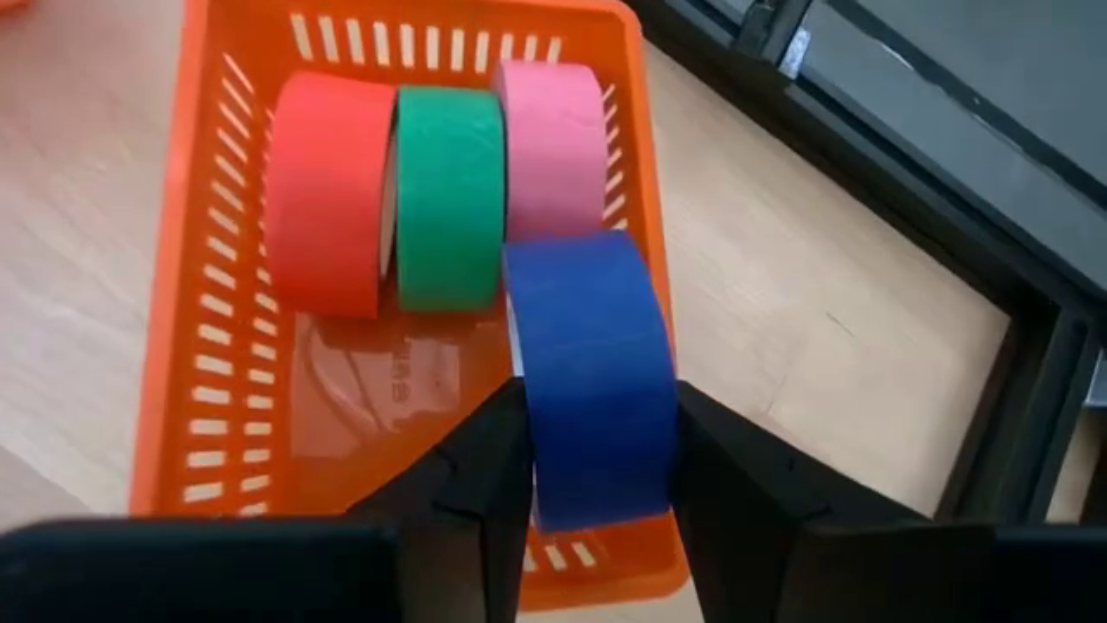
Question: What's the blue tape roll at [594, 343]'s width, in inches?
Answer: about 0.9 in

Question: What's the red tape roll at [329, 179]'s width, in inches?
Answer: about 1.1 in

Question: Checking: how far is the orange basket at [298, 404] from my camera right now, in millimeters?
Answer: about 166 mm

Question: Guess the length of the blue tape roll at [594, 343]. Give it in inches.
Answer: about 2.1 in

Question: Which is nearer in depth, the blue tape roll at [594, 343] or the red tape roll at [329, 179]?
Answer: the blue tape roll

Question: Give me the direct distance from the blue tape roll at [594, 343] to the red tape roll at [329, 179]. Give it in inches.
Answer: about 2.9 in

